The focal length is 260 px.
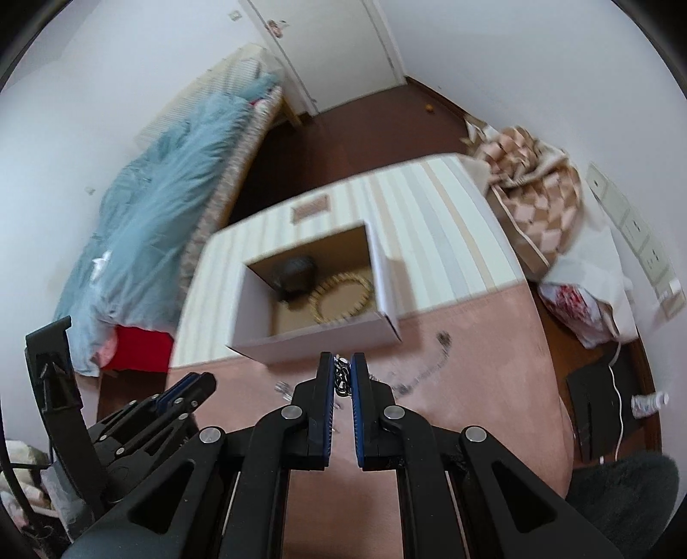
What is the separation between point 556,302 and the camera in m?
0.487

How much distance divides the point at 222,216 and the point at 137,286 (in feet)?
1.269

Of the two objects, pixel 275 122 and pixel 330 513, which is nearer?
pixel 330 513

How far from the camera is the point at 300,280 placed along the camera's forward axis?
33.3cm

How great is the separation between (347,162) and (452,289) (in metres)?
1.286

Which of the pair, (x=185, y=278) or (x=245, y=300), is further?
(x=185, y=278)

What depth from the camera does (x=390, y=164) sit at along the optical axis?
1194 mm

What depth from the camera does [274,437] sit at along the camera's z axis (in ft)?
0.210

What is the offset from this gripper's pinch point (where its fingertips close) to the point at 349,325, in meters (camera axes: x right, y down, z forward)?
(0.006, -0.007, 0.108)

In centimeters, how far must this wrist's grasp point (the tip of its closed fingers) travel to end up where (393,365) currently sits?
15.3

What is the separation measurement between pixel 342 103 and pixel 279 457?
8.413 ft

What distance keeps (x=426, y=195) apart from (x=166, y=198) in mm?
642

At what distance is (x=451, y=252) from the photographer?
306mm

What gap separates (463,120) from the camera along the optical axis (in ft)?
3.890

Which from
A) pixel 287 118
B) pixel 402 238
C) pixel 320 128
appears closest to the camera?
pixel 402 238

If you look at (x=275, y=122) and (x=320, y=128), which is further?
(x=275, y=122)

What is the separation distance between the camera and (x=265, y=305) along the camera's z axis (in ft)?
1.180

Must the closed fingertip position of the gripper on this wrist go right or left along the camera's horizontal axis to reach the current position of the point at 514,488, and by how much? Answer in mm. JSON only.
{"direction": "right", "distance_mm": 42}

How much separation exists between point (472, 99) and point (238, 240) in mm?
1286

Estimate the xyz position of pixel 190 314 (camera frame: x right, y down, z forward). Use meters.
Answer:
(-0.294, 0.043, 0.456)

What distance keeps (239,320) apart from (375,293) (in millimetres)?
167

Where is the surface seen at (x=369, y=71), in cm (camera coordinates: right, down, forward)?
(24.0, -188.3, 167.7)

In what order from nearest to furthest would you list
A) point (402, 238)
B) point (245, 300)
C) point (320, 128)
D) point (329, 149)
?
1. point (245, 300)
2. point (402, 238)
3. point (329, 149)
4. point (320, 128)

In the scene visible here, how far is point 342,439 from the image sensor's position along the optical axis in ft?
0.804

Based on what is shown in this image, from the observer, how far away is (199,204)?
0.640 metres

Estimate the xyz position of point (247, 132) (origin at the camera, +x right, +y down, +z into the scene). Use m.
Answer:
(-0.443, -0.755, 1.033)

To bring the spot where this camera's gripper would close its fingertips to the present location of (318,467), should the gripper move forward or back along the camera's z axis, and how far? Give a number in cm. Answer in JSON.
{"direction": "back", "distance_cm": 6.6}
